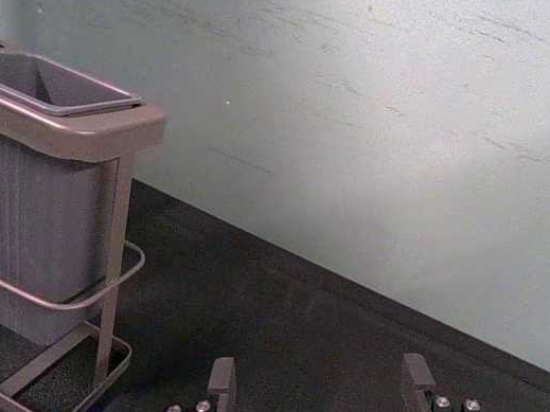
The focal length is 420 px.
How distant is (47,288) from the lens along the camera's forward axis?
18.5 centimetres

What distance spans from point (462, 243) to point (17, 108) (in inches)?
26.05

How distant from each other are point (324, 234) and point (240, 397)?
50.1cm

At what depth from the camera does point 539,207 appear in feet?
1.995

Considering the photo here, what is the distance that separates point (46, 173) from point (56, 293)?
6.0 centimetres

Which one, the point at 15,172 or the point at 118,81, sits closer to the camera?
the point at 15,172

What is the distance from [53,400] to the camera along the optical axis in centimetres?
22.7

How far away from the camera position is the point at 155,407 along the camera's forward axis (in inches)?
9.55

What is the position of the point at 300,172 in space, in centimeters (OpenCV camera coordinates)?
(4.5, -5.9, 72.5)

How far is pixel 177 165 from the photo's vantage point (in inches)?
31.83

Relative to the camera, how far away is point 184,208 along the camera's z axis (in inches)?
17.75

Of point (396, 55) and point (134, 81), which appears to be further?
point (134, 81)

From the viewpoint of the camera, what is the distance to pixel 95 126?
14.8 centimetres

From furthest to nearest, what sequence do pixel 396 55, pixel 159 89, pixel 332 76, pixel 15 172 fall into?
pixel 159 89 → pixel 332 76 → pixel 396 55 → pixel 15 172

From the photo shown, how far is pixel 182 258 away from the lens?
376 millimetres

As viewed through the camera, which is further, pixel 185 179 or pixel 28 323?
pixel 185 179

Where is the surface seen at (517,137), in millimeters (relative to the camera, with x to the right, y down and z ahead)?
(350, -100, 589)

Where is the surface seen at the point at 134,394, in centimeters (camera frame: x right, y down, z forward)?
(-8.3, 11.1, 24.5)

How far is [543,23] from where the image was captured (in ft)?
1.757

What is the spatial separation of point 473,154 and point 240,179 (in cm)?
39.4

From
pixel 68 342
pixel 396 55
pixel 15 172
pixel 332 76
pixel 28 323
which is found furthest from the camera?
pixel 332 76

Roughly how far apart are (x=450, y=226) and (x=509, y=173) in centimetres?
11.8

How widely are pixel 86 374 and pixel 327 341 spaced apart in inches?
7.01
